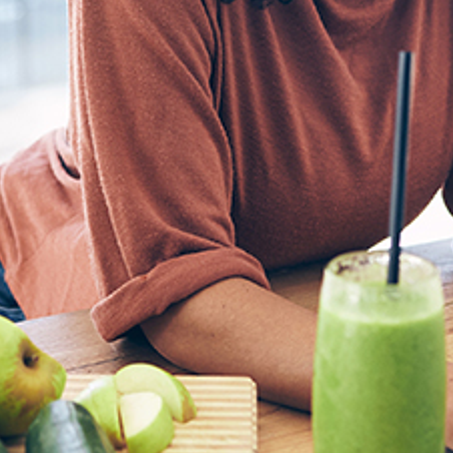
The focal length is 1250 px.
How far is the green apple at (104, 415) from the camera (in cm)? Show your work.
Edge pixels: (78, 393), (124, 445)
True span ≈ 4.2 cm
Span in the image = √((124 - 78)² + (445 - 393)²) = 69 px
Depth = focal length · true span / span in the image = 1250 · 4.2 / 69 = 76.1 cm
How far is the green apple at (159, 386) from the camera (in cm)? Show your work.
Edge pixels: (116, 372), (196, 412)
True span ≈ 5.7 cm
Span in the image = √((196 - 116)² + (412 - 372)²) = 89 px
Depth = focal length · true span / span in the image = 1250 · 5.7 / 89 = 80.1 cm
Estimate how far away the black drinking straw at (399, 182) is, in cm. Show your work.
Edge pixels: (406, 51), (393, 285)
True span ≈ 12.3 cm
Span in the image = √((406 - 393)² + (285 - 51)²) = 234 px
Depth = focal length · true span / span in the image = 1250 · 12.3 / 234 = 65.7 cm
